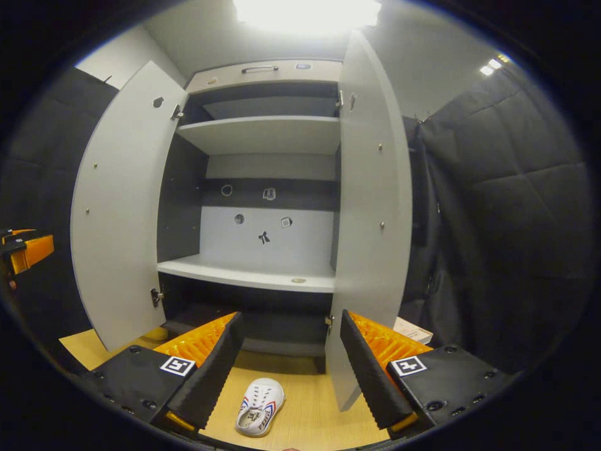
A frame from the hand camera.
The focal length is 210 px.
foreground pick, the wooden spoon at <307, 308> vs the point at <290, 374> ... Not in view.
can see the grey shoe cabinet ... Yes.
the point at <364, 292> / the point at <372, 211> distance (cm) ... 11.4
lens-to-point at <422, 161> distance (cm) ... 97.2
